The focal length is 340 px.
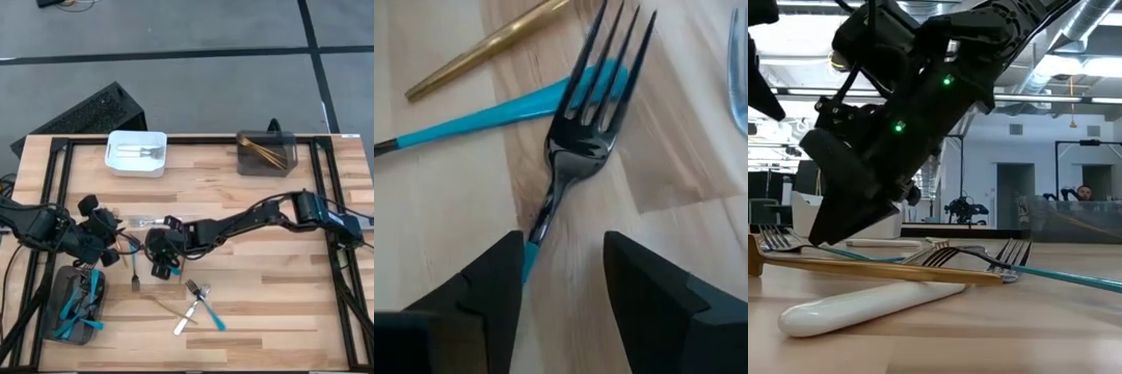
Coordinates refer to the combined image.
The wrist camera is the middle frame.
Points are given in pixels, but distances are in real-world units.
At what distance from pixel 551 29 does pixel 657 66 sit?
0.050m

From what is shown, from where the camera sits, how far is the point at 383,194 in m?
0.122

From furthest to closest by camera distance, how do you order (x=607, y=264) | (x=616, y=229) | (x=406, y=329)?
(x=616, y=229) → (x=607, y=264) → (x=406, y=329)

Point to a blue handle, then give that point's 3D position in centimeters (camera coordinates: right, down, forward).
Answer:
(585,124), at (0.9, -2.4, 13.1)

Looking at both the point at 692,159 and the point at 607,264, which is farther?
the point at 692,159

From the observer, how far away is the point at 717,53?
0.151 metres

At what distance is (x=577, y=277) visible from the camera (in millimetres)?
116

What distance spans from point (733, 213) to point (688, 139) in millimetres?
32

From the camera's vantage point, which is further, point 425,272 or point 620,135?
point 620,135

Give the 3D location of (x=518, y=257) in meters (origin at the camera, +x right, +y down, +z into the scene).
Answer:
(-0.012, 0.019, 0.088)

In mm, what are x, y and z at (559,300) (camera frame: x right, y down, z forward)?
(-1, 38, 113)

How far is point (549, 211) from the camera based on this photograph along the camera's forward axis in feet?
0.395

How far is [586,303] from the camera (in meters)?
0.113

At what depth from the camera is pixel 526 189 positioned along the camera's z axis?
12.6cm

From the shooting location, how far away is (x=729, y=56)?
15.0cm

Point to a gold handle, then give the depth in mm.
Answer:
(486, 47), 145 mm

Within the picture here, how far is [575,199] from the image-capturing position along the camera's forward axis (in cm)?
12.5

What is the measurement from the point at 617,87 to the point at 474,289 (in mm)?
104

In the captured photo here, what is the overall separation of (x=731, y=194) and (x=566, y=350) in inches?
3.19
